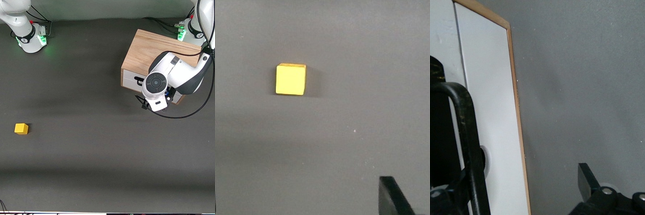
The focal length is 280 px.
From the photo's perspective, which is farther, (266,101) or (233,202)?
(233,202)

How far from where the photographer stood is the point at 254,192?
23.31 inches

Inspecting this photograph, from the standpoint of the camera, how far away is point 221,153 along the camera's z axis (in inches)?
22.43

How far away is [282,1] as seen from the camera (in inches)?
19.87

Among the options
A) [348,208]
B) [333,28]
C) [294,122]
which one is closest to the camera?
[333,28]

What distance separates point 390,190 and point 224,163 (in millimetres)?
502

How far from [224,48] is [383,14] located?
308 millimetres

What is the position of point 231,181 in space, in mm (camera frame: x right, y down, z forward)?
(-190, 153, 584)

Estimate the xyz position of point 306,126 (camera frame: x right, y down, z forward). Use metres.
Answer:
(-0.032, 0.037, 0.562)

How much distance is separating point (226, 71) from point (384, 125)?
32.8 centimetres

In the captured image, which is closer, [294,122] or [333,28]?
[333,28]

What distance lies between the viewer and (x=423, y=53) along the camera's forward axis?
21.14 inches

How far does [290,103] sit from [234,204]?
249 millimetres

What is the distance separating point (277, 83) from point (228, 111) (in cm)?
13.2

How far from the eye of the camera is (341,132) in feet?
1.865

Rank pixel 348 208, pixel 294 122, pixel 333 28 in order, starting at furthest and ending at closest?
pixel 348 208
pixel 294 122
pixel 333 28

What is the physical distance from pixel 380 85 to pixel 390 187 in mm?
426

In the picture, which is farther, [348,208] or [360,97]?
[348,208]

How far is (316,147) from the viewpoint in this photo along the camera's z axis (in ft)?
1.882

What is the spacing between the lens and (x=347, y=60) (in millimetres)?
535

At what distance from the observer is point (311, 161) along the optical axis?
22.85 inches

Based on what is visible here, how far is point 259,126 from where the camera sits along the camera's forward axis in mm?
559

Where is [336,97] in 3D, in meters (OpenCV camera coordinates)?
(0.028, -0.019, 0.551)
